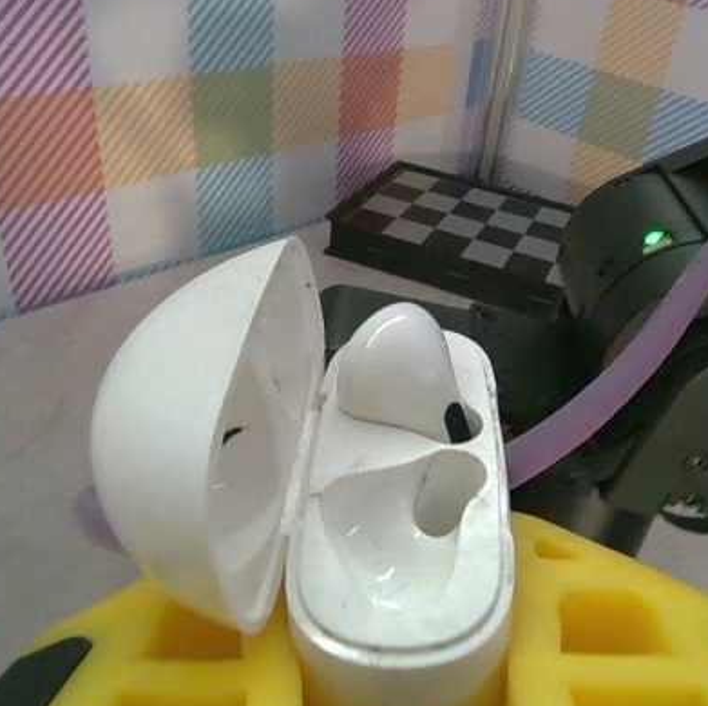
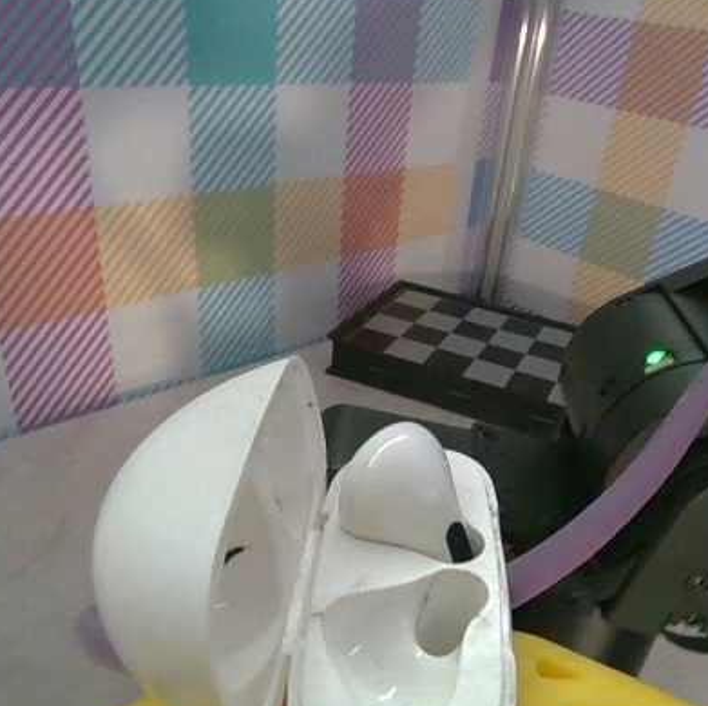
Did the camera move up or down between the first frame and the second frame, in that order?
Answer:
Up
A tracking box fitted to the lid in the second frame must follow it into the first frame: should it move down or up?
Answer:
Up
